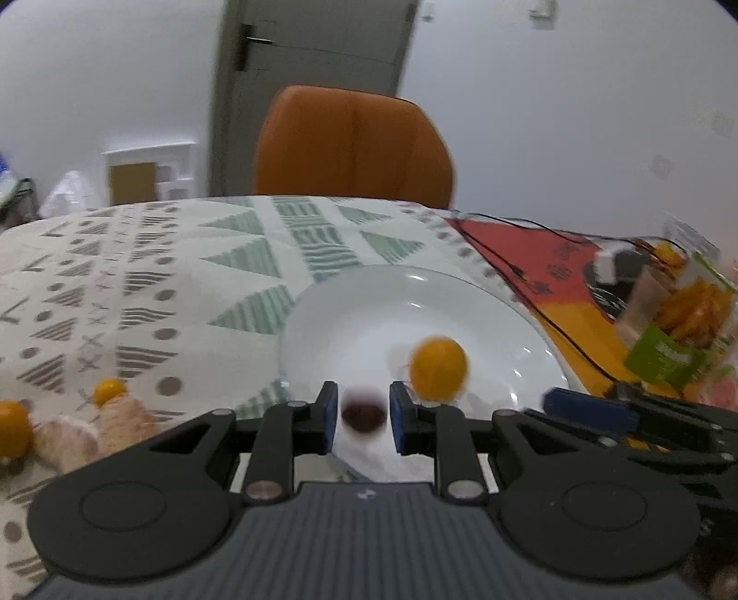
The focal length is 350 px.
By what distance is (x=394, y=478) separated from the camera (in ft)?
0.526

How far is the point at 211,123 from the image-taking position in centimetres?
127.2

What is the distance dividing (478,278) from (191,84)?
4.929 ft

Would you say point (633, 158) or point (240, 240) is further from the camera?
point (633, 158)

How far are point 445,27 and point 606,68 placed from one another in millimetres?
827

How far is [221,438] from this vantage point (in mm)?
78

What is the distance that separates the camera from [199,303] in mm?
255

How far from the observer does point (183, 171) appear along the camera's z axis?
1341 mm

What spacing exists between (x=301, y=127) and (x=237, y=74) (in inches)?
38.57

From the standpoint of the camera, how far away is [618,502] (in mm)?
45

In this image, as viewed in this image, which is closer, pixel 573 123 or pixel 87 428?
pixel 87 428

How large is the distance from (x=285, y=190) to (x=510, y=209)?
0.718 meters

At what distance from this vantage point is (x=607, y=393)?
265mm

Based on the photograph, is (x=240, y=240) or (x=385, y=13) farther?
(x=385, y=13)

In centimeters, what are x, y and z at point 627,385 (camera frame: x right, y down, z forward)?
(25.3, 7.5, 25.6)

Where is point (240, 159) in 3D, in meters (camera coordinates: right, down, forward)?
(-0.592, -0.702, 1.432)

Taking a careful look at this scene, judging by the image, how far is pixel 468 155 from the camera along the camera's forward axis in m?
1.121
